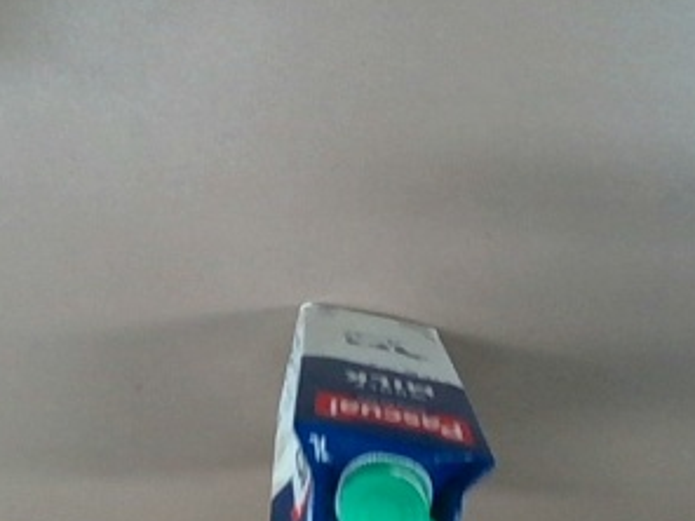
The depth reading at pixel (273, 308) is 49.5 centimetres.
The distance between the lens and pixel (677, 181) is 49.1 centimetres.
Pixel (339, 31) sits 47.2 centimetres from the camera.
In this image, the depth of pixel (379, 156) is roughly 48.3 centimetres.
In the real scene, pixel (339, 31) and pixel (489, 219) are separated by 12.5 centimetres, point to point.
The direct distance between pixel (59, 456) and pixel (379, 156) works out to 24.6 centimetres.
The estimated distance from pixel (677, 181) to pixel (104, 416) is 33.6 centimetres.
